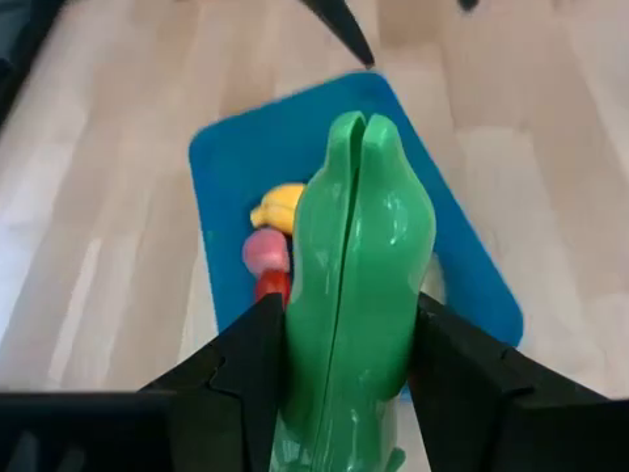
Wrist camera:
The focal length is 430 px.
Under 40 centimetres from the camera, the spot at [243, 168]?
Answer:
yep
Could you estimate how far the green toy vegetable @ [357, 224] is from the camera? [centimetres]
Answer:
7.7 centimetres
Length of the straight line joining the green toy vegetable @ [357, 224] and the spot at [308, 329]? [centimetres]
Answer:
2.2 centimetres
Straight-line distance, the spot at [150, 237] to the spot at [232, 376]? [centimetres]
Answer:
27.5 centimetres
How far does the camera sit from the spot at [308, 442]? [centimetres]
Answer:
8.3 centimetres
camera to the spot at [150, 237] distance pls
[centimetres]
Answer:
31.4 centimetres
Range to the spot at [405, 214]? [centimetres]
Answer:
7.7 centimetres
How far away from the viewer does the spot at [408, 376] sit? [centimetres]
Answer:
9.4 centimetres
